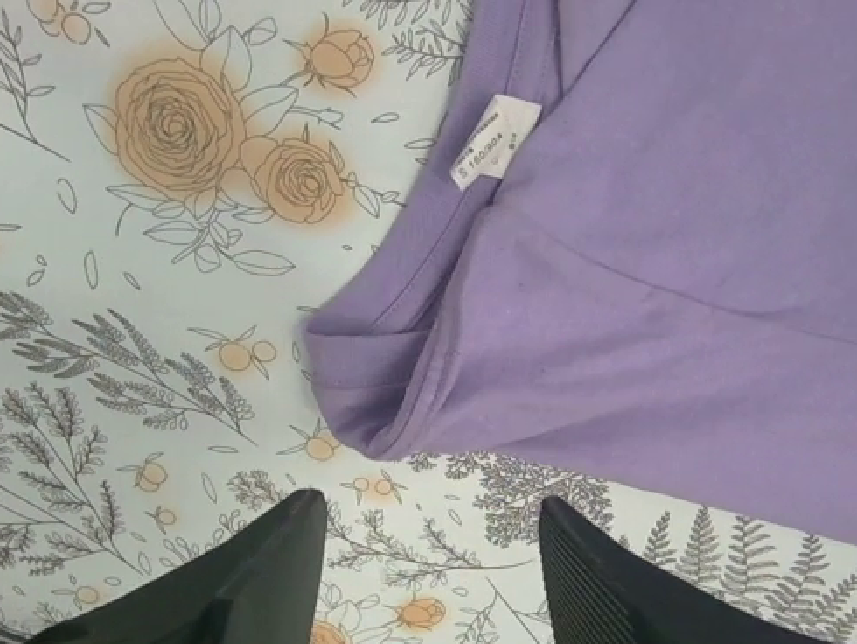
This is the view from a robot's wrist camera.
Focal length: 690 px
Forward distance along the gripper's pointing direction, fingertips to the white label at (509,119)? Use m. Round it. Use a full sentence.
The along-axis distance from the fingertips to the white label at (509,119) works out to 0.13 m.

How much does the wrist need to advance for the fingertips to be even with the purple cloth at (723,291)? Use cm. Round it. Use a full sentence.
Projected onto the approach axis, the distance from the fingertips to the purple cloth at (723,291) comes to 12 cm.

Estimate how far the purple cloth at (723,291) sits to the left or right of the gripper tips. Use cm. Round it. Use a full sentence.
The arm's lateral step to align the jaws with the purple cloth at (723,291) is 11 cm to the right.

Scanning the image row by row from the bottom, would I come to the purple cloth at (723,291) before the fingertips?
No.

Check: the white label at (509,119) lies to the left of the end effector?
no

